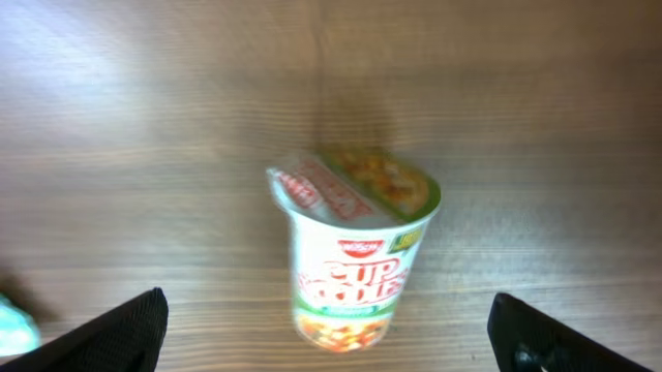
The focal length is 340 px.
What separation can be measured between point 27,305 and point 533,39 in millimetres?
440

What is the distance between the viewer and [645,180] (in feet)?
0.821

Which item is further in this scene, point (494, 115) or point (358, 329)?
point (494, 115)

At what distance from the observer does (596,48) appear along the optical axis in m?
0.218

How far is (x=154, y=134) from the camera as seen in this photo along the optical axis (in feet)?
0.770

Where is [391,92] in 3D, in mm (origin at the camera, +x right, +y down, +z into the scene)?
(43, -63, 227)

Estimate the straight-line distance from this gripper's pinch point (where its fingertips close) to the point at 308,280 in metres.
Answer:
0.094

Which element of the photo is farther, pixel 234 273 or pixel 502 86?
pixel 234 273

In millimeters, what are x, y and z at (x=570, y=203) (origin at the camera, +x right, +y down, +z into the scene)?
(187, 14, 256)

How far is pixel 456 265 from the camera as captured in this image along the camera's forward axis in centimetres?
27.3

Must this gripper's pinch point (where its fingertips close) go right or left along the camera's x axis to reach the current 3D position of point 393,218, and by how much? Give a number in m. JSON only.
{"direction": "right", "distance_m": 0.033}

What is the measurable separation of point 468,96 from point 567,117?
0.074 meters

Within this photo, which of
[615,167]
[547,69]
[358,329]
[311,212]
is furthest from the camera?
[615,167]

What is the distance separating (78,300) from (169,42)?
0.228 m

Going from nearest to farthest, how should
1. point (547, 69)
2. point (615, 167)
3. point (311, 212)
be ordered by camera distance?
1. point (311, 212)
2. point (547, 69)
3. point (615, 167)

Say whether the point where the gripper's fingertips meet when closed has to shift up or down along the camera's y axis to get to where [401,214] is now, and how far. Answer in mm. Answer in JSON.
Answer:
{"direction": "up", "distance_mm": 20}

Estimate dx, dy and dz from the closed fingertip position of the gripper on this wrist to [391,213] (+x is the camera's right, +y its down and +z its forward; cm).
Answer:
(3.3, -2.0, 7.6)

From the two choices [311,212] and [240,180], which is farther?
[240,180]

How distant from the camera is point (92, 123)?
0.759 feet

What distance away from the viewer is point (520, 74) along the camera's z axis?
0.224 meters

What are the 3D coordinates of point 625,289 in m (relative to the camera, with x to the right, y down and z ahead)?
(0.254, 0.090, 0.284)

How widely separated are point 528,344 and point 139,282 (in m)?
0.287

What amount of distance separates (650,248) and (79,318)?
481 mm

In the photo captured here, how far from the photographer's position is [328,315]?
0.633 feet

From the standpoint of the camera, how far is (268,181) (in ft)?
0.812

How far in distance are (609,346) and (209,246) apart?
368 mm

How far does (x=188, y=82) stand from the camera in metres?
0.223
